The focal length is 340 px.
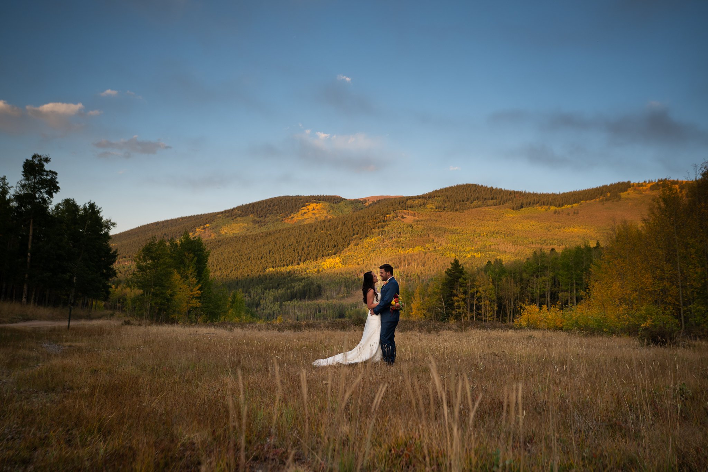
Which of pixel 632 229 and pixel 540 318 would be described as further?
pixel 540 318

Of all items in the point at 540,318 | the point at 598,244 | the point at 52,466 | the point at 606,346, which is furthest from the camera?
the point at 598,244

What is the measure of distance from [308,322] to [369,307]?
68.9 feet

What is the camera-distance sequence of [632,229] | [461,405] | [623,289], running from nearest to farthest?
[461,405], [623,289], [632,229]

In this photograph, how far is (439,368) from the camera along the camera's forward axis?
7.40m

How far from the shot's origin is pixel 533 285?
232 feet

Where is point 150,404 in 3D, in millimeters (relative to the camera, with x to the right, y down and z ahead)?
(-2443, 2028, 4102)

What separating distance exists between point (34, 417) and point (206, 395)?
5.64 feet

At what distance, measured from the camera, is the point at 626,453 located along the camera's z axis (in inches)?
120

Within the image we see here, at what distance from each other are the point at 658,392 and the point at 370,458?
518 centimetres

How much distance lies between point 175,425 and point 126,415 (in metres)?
0.69

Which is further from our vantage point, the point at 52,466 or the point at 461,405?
the point at 461,405

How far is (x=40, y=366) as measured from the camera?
7.42m

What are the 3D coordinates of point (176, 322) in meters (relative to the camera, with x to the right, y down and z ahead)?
(-18.99, 9.26, 36.53)

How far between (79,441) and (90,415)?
0.76 meters

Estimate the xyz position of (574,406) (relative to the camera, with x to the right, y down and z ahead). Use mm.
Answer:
(3042, 2360, 4715)

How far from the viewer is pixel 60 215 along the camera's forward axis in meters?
37.9

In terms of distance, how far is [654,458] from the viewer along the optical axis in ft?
9.50

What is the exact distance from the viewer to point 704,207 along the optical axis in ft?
67.9

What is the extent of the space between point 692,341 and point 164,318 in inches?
1742

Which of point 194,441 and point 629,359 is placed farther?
point 629,359

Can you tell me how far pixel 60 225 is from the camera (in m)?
34.0

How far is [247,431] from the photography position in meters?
3.35
